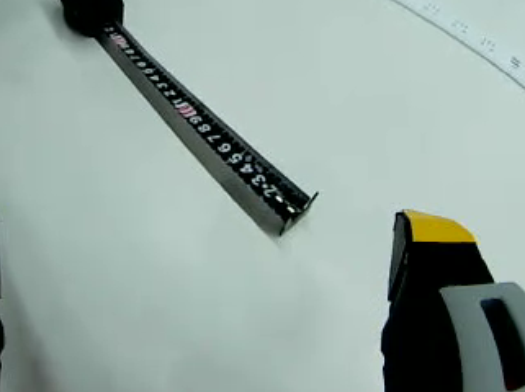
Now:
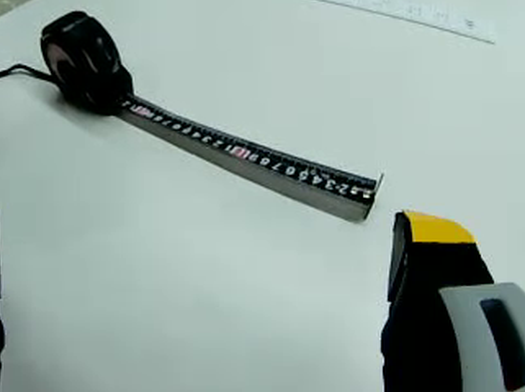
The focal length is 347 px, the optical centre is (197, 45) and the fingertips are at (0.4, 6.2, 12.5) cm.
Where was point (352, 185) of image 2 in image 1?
[281, 190]
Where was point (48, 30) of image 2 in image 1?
out of view
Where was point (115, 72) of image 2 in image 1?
out of view
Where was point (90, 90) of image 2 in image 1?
[78, 8]
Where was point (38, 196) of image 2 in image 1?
[6, 99]
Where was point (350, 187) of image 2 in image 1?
[278, 192]
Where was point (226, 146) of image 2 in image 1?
[176, 98]
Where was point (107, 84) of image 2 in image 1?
[95, 5]
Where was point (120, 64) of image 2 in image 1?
out of view
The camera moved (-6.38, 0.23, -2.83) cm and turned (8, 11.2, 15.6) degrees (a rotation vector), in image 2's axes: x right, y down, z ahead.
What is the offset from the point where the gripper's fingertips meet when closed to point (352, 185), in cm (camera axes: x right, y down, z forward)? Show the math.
Same point in image 1: (281, 190)
Lens distortion: too large to triangulate
Depth ≈ 19.5 cm
Right of the camera ≈ 10.0 cm
Down from the camera ≈ 9.0 cm
Offset = (right, down, depth) − fingertips = (10.0, 9.0, 19.5) − (0.4, 6.2, 12.5) = (9.6, 2.8, 7.0) cm
Between the fingers? no
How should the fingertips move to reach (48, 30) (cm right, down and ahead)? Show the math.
Same point in image 1: out of view, so can't triangulate
Depth ≈ 30.1 cm
Right of the camera ≈ -13.8 cm
Down from the camera ≈ -1.4 cm
Offset = (right, down, depth) − fingertips = (-13.8, -1.4, 30.1) − (0.4, 6.2, 12.5) = (-14.2, -7.6, 17.6) cm
Between the fingers? no
